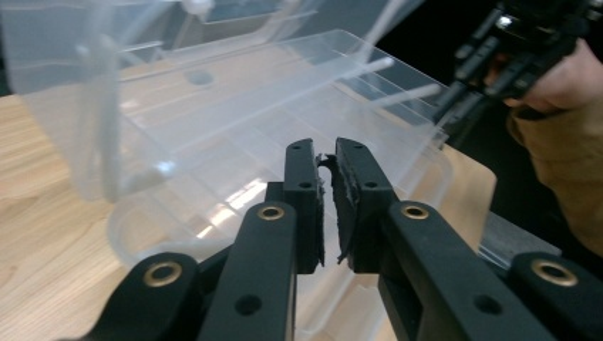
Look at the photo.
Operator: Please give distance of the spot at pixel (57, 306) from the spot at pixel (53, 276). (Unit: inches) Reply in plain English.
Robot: Between the spot at pixel (57, 306) and the spot at pixel (53, 276), the distance is 1.1in.
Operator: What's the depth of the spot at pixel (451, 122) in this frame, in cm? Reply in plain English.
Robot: In camera coordinates, the spot at pixel (451, 122) has a depth of 28.2cm.
